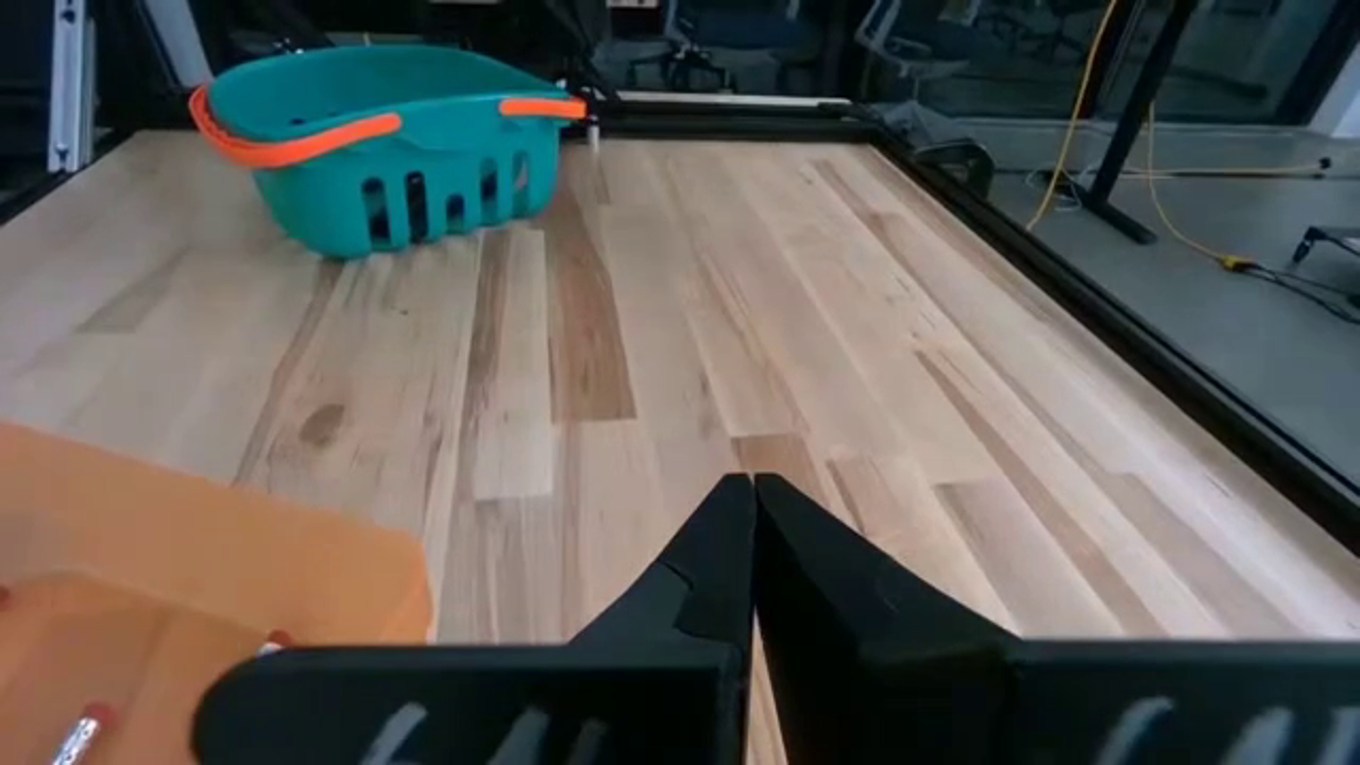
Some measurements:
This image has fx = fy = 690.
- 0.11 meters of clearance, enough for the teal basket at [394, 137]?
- no
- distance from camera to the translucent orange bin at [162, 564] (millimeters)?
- About 245 millimeters from the camera.
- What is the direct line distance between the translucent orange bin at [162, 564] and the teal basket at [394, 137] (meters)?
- Best guess: 0.275 meters.
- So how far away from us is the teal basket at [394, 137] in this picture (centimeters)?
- Roughly 41.6 centimeters from the viewpoint.
